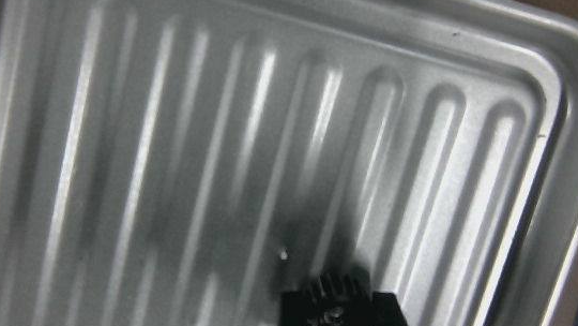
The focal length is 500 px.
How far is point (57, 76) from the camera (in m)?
0.141
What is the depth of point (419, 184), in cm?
15.6
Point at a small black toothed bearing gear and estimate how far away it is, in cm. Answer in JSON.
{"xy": [337, 302], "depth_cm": 14.7}
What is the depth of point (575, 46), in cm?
14.7
